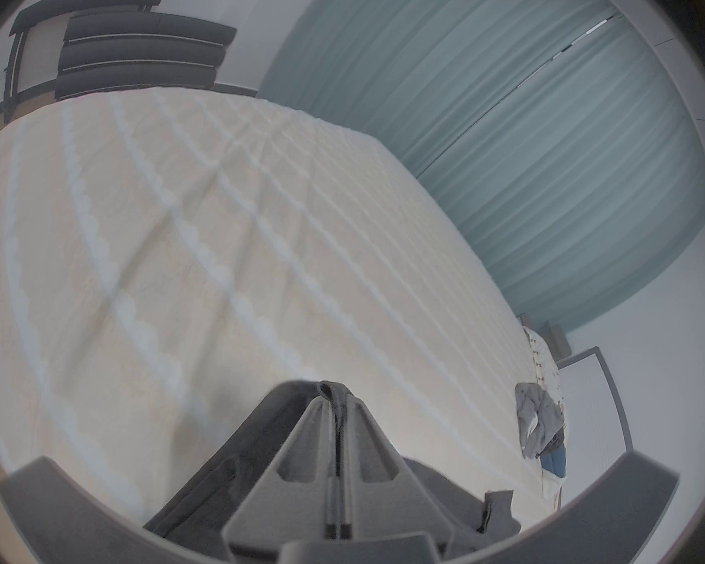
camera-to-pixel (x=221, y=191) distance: 202 mm
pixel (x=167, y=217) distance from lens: 145 mm
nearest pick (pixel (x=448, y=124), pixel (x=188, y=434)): pixel (x=188, y=434)
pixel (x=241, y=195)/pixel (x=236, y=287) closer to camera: pixel (x=236, y=287)
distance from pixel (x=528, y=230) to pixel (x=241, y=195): 1681 mm
